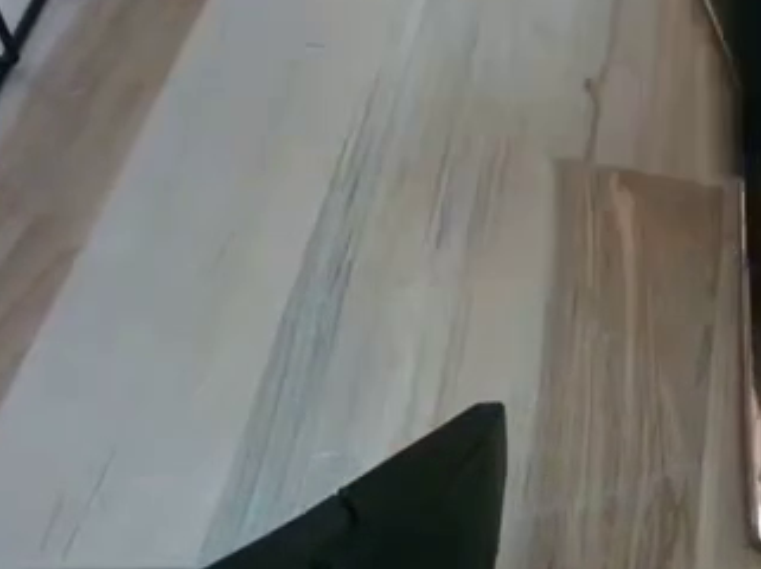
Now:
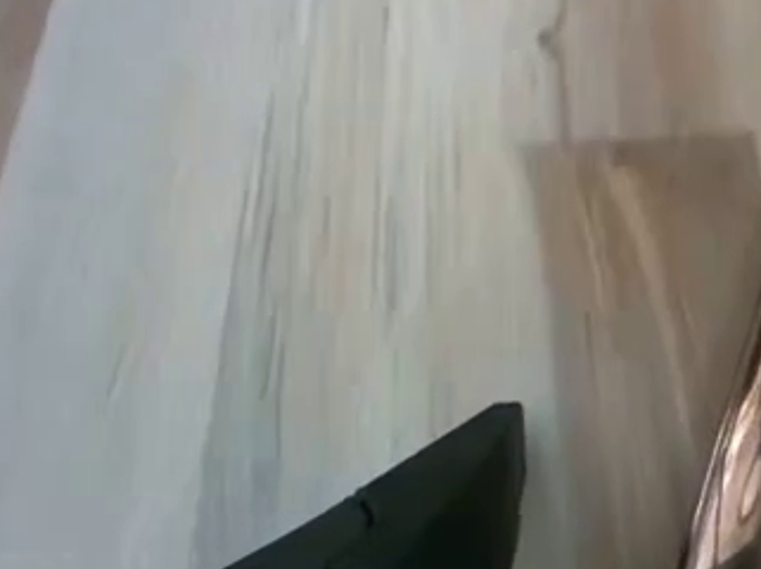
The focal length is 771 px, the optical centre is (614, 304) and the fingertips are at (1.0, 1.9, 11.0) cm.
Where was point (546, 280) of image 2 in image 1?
[555, 261]
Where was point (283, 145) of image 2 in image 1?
[379, 116]
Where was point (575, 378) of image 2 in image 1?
[562, 330]
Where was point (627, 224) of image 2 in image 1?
[620, 231]
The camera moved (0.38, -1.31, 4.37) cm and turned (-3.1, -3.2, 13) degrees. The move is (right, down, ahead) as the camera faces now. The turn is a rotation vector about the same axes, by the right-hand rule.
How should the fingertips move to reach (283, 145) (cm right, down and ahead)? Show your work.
In image 1: (379, 116)
Lens distortion: small
With the camera's turn undone = (379, 116) rotated by (3.1, 3.2, -13) degrees = (382, 128)
Disparity in x = 382 - 283 = 99 px
Pixels from centre = 382 - 614 = -232 px
Depth = (focal length * move right - pixels from centre * move ahead) / disparity = (771 * 0.38 - (-232) * 4.37) / 99 = (292.98 - (-1013.84)) / 99 = 1306.82 / 99 = 13.2 cm
Right of the camera = (x - centre x) * depth / focal length = (283 - 614) * 13.2 / 771 = -5.7 cm
Down from the camera = (y - centre y) * depth / focal length = (145 - 304) * 13.2 / 771 = -2.7 cm
Offset = (right, down, depth) - fingertips = (-5.7, -2.7, 13.2) - (1.0, 1.9, 11.0) = (-6.7, -4.6, 2.2) cm
If I closed now, would that point be between the fingertips? no
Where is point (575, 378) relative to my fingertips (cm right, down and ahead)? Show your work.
In image 1: (562, 330)
Lens distortion: small
With the camera's turn undone = (562, 330) rotated by (3.1, 3.2, -13) degrees = (607, 295)
Disparity in y = 295 - 378 = -83 px
Pixels from centre = 295 - 304 = -9 px
Depth = (focal length * move down - pixels from centre * move ahead) / disparity = (771 * (-1.31) - (-9) * 4.37) / (-83) = (-1010.01 - (-39.33)) / (-83) = -970.68 / (-83) = 11.7 cm
Right of the camera = (x - centre x) * depth / focal length = (575 - 614) * 11.7 / 771 = -0.6 cm
Down from the camera = (y - centre y) * depth / focal length = (378 - 304) * 11.7 / 771 = 1.1 cm
Offset = (right, down, depth) - fingertips = (-0.6, 1.1, 11.7) - (1.0, 1.9, 11.0) = (-1.6, -0.8, 0.7) cm
If I closed now, would that point be between the fingertips? maybe
